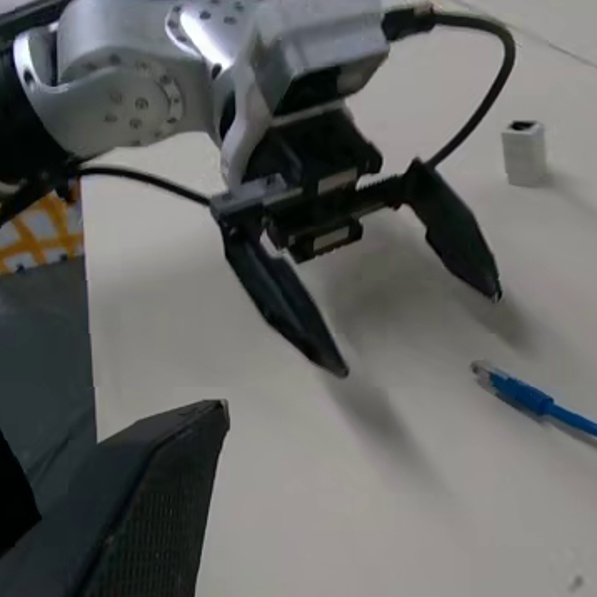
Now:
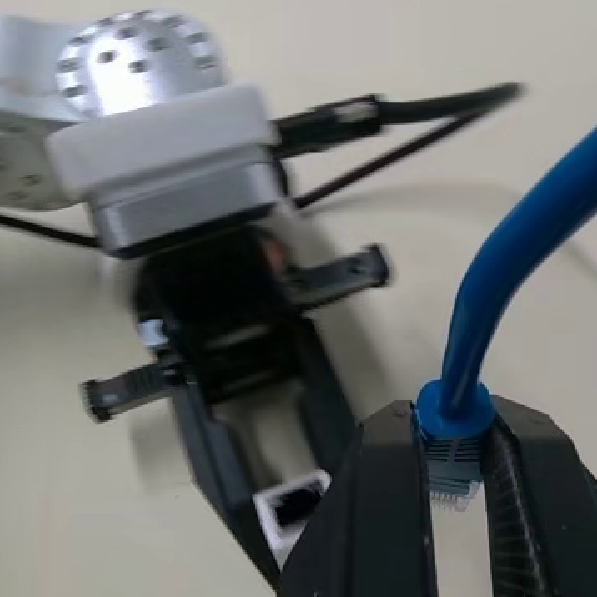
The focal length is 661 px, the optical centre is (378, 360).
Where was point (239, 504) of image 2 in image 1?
moved
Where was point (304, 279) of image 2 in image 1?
moved
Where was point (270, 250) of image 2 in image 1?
moved
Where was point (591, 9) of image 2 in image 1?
[564, 80]
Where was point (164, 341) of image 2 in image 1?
moved
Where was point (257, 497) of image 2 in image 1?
moved
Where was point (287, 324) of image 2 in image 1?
moved
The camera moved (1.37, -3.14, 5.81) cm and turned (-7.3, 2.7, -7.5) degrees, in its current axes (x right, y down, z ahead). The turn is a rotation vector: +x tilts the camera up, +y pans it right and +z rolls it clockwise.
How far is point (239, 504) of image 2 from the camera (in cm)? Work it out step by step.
In image 1: it moved, so can't triangulate
Depth ≈ 17.2 cm
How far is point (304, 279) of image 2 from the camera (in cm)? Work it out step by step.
In image 1: it moved, so can't triangulate
Depth ≈ 20.4 cm
